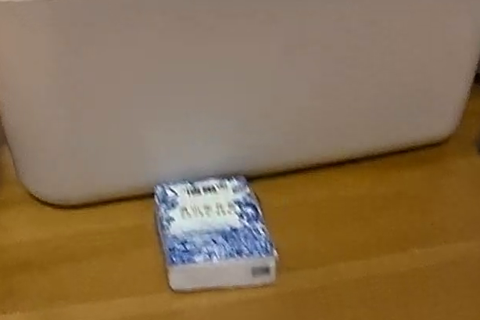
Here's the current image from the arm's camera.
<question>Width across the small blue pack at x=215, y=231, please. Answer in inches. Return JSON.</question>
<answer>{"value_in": 1.9}</answer>
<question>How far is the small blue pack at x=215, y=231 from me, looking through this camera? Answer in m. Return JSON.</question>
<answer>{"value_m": 0.258}</answer>
